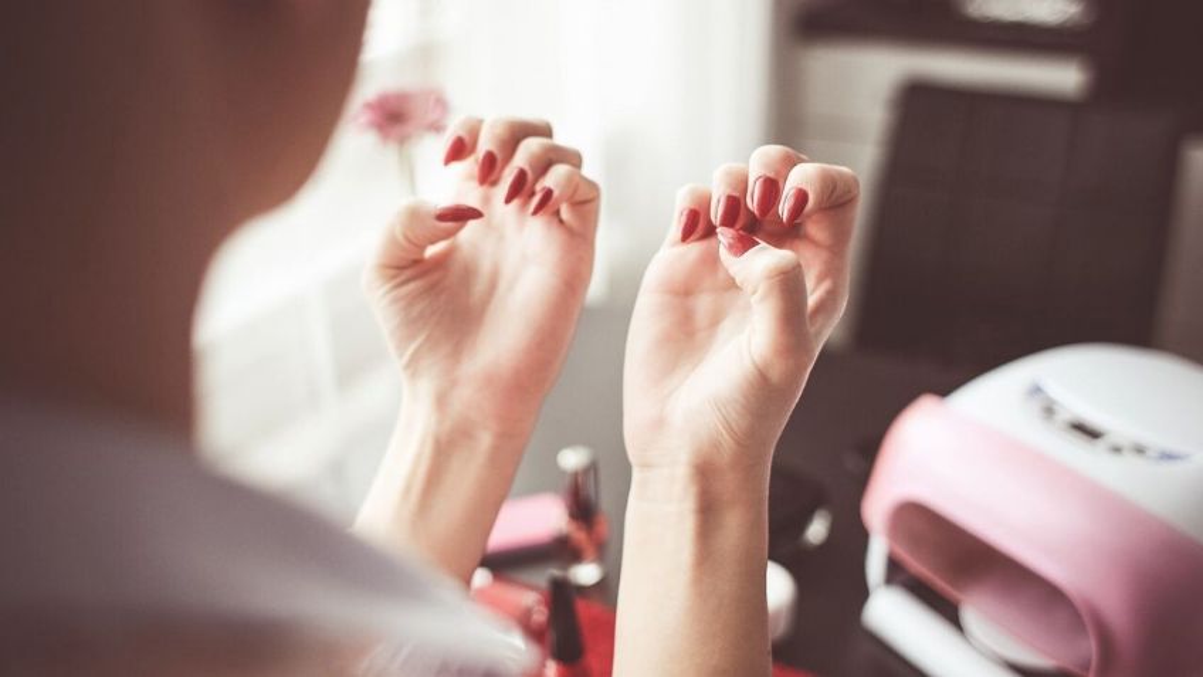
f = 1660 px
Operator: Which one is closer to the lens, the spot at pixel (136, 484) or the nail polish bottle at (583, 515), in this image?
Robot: The spot at pixel (136, 484) is the nearer one.
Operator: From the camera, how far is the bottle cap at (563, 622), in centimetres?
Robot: Approximately 66.3 cm.
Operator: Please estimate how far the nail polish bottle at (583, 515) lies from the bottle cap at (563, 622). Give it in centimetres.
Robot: Around 10.4 cm.
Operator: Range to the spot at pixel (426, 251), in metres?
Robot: Close to 0.678 m.
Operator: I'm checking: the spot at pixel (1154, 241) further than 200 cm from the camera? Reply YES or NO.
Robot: NO
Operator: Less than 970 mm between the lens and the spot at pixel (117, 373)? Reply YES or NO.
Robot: YES
